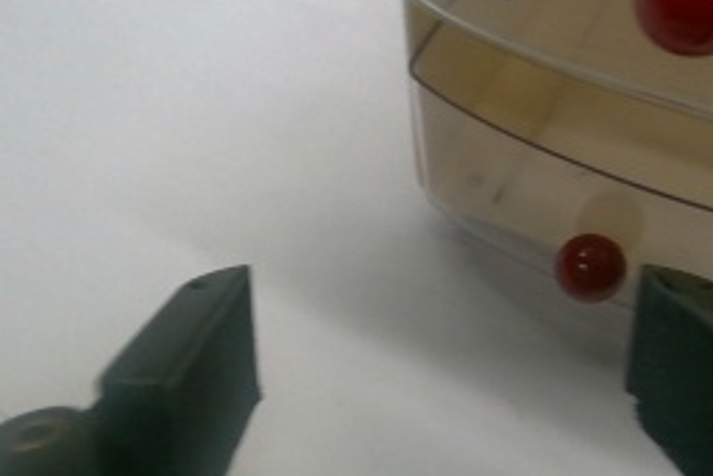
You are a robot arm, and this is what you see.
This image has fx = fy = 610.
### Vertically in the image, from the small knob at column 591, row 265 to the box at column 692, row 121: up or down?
Up.

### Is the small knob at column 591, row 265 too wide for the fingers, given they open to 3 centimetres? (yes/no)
No.

